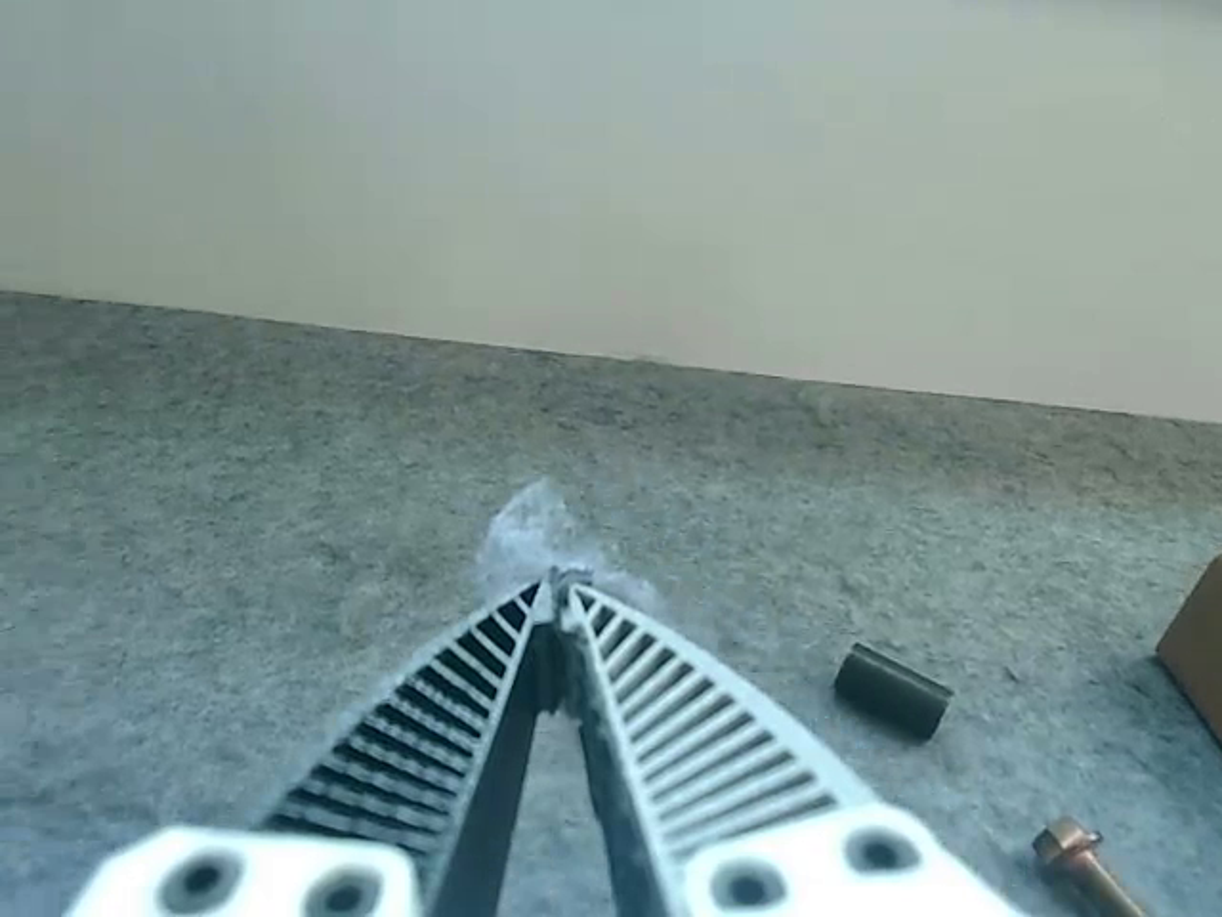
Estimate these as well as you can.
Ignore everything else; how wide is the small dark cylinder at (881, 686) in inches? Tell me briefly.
Probably around 0.7 in.
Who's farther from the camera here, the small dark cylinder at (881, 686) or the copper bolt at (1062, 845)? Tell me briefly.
the small dark cylinder
